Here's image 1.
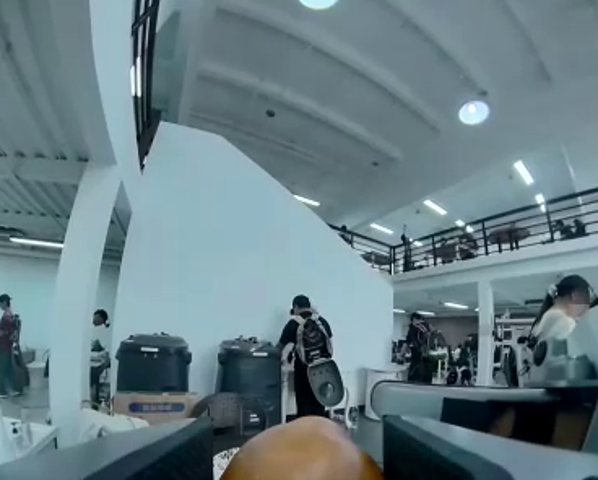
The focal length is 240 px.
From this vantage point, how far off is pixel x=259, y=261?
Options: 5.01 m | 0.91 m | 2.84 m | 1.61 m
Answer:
2.84 m
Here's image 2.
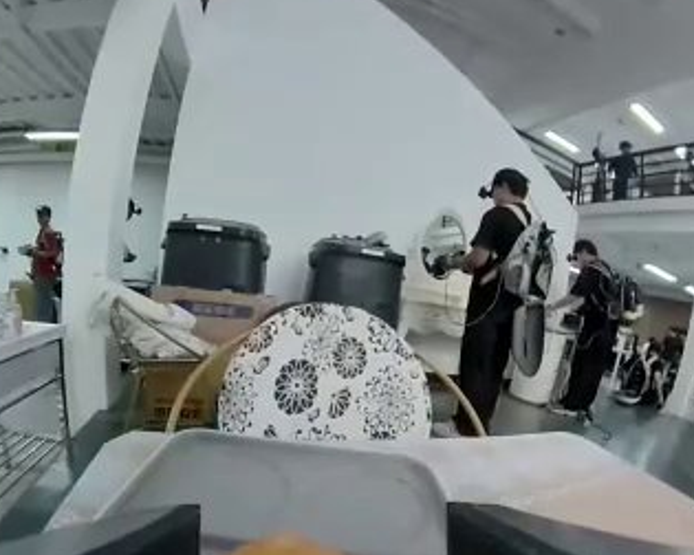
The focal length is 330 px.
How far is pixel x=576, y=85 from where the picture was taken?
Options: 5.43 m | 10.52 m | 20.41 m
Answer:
5.43 m
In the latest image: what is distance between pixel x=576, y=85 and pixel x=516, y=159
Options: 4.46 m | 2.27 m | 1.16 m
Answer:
4.46 m
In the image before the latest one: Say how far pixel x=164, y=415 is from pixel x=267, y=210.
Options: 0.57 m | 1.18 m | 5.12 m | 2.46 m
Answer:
2.46 m
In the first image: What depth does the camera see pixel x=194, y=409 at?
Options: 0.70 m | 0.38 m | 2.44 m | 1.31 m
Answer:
1.31 m
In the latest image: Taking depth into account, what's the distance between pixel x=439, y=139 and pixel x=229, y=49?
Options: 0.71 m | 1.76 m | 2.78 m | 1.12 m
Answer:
1.76 m
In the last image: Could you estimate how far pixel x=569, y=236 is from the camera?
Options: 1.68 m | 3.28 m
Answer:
3.28 m
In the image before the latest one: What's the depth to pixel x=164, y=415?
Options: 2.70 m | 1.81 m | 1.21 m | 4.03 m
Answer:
1.21 m
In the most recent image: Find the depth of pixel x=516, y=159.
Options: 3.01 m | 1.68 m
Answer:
3.01 m
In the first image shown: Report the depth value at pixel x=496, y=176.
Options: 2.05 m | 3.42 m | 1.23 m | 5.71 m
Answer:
5.71 m
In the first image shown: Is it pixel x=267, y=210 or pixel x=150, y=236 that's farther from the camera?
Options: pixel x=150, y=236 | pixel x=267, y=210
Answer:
pixel x=267, y=210
